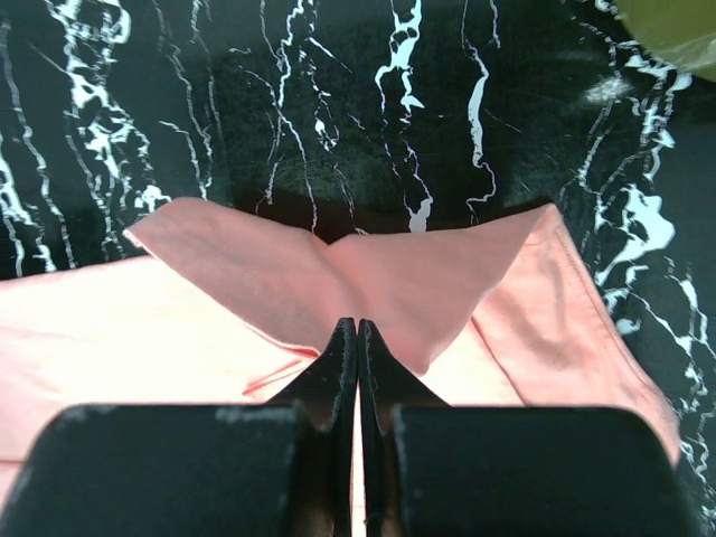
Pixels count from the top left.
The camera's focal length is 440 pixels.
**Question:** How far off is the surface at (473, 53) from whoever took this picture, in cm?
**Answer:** 23.7 centimeters.

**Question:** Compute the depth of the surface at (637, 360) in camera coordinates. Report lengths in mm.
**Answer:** 263 millimeters.

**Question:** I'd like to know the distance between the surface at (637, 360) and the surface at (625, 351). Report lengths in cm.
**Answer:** 1.0 centimeters.

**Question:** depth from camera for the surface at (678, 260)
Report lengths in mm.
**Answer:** 242 millimeters.

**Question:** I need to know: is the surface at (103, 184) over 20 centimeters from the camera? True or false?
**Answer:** True.

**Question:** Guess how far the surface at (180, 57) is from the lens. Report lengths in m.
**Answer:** 0.275 meters.

